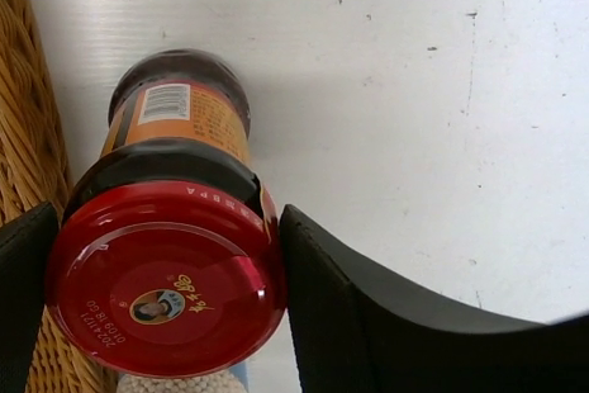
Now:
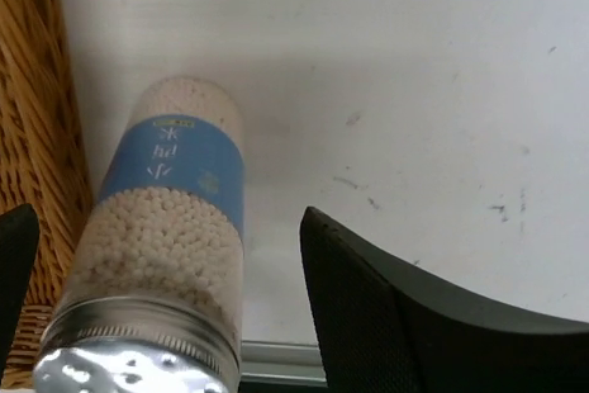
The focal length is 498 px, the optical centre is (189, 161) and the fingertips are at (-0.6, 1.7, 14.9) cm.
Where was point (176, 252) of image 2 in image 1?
out of view
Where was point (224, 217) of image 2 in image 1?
[232, 376]
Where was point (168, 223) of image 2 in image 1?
out of view
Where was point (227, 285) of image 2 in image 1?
out of view
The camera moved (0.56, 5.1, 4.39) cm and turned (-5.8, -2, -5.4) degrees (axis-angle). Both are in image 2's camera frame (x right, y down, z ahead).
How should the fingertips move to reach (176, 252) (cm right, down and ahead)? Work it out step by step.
In image 1: out of view, so can't triangulate
Estimated depth: about 14.6 cm
Right of the camera = (x - centre x) * depth / focal length = (176 - 189) * 14.6 / 498 = -0.4 cm
Down from the camera = (y - centre y) * depth / focal length = (252 - 161) * 14.6 / 498 = 2.7 cm
From the fingertips = (right, down, depth) - fingertips = (-0.4, 2.7, 14.6) - (-0.6, 1.7, 14.9) = (0.2, 1.0, -0.3) cm
Between the fingers? yes
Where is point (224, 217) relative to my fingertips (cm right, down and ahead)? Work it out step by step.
In image 1: (232, 376)
Lens distortion: small
Corrected for the turn = (232, 376) rotated by (5.8, 2, 5.4) degrees = (230, 323)
Parallax in y = 323 - 217 = 106 px
Pixels from centre = 323 - 161 = 162 px
Depth = (focal length * move down - pixels from centre * move ahead) / parallax = (498 * 5.1 - 162 * 4.39) / 106 = (2539.8 - 711.18) / 106 = 1828.62 / 106 = 17.3 cm
Right of the camera = (x - centre x) * depth / focal length = (224 - 189) * 17.3 / 498 = 1.2 cm
Down from the camera = (y - centre y) * depth / focal length = (217 - 161) * 17.3 / 498 = 1.9 cm
From the fingertips = (right, down, depth) - fingertips = (1.2, 1.9, 17.3) - (-0.6, 1.7, 14.9) = (1.8, 0.2, 2.4) cm
Between the fingers? no
